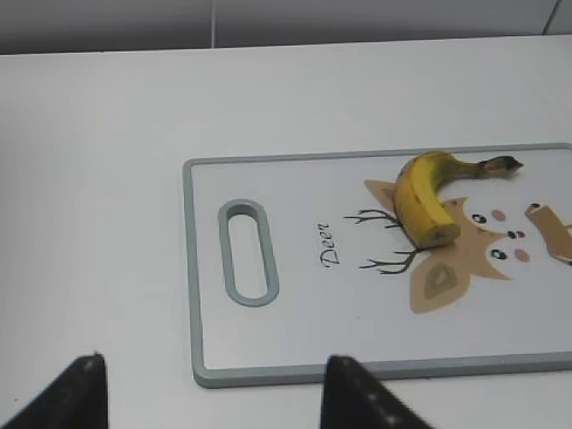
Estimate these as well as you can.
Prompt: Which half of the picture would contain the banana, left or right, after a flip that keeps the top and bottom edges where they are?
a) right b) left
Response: b

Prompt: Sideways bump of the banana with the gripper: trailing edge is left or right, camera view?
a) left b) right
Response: a

